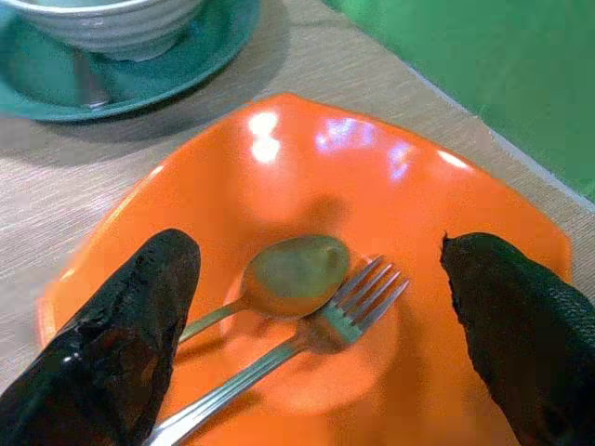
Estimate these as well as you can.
Is the surface at (553, 21) at a shallower depth than the surface at (199, 114)?
=> Yes.
Is the surface at (543, 298) at a shallower depth than the surface at (376, 122)?
=> Yes.
Is the surface at (101, 413) at a shallower depth than the surface at (282, 358)?
=> Yes.
what is distance of the surface at (497, 202) to the camera
Report lengths in meters.
=> 0.168 m.
